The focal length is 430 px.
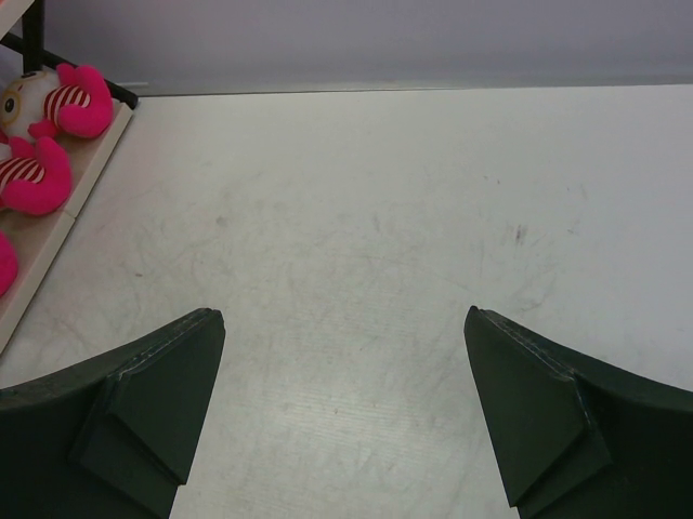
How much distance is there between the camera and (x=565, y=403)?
0.08 metres

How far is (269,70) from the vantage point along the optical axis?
0.73 meters

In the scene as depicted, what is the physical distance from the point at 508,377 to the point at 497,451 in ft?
0.09

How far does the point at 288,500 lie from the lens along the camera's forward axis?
39.4cm

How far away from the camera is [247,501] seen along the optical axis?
40.0cm

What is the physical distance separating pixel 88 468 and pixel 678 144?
2.102ft

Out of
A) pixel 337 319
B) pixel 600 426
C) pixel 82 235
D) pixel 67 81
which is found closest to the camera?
pixel 600 426

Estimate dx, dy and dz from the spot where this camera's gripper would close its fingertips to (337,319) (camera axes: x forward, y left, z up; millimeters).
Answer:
(328, 5, -50)

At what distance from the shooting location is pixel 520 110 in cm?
57.9

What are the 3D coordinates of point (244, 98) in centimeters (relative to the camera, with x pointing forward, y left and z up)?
(71.8, 16.9, 26.9)

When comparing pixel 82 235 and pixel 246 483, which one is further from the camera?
pixel 82 235

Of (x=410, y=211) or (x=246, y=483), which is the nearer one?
(x=246, y=483)

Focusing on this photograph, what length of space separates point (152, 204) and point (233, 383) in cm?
31.8

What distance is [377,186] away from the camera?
1.844 ft

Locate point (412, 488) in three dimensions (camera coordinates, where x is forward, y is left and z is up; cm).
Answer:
(37.9, -6.1, -20.6)

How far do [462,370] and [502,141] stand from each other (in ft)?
1.03

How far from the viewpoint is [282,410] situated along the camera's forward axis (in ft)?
1.44

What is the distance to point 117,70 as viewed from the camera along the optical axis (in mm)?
799

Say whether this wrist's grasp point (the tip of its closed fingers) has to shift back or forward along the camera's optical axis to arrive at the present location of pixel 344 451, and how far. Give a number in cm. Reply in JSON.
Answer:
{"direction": "forward", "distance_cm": 25.7}

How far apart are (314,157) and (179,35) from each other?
0.33 metres

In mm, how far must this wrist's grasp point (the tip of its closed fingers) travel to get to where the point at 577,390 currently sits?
85

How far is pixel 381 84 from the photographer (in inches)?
26.33

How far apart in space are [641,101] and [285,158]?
48.2 centimetres

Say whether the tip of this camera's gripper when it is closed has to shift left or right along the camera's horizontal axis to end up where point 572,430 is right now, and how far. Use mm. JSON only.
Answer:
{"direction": "right", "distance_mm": 46}

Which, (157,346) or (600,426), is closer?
(600,426)

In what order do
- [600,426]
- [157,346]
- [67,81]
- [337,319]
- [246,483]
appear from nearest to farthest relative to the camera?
[600,426], [157,346], [246,483], [337,319], [67,81]

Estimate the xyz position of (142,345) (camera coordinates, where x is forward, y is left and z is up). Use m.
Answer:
(0.104, 0.050, -0.021)
